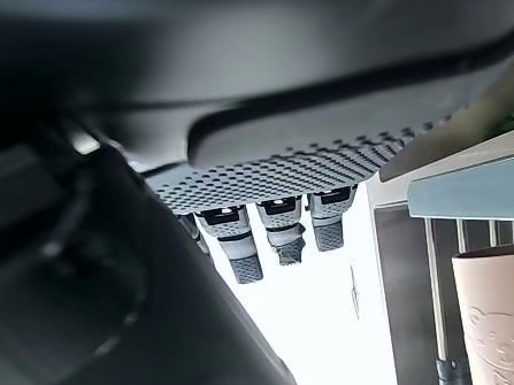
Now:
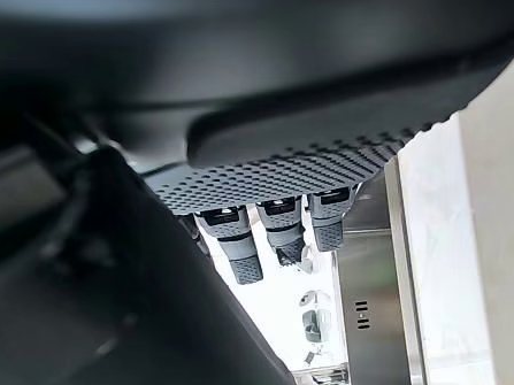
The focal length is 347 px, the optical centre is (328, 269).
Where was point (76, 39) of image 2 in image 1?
on the gripper
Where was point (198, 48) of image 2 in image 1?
on the gripper
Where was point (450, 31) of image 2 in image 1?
on the gripper
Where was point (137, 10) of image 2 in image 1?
on the gripper
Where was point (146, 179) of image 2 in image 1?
on the gripper
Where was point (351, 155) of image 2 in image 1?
on the gripper
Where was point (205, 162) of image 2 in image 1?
on the gripper
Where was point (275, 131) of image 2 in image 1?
on the gripper
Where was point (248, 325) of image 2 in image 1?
on the gripper
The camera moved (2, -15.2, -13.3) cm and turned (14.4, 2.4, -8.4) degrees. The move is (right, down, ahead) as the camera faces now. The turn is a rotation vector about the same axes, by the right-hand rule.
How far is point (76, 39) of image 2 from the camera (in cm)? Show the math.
Match in image 1: it moves with the camera, so can't triangulate
Depth ≈ 4.1 cm
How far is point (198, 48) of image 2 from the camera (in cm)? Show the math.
Match in image 1: it moves with the camera, so can't triangulate
Depth ≈ 4.5 cm
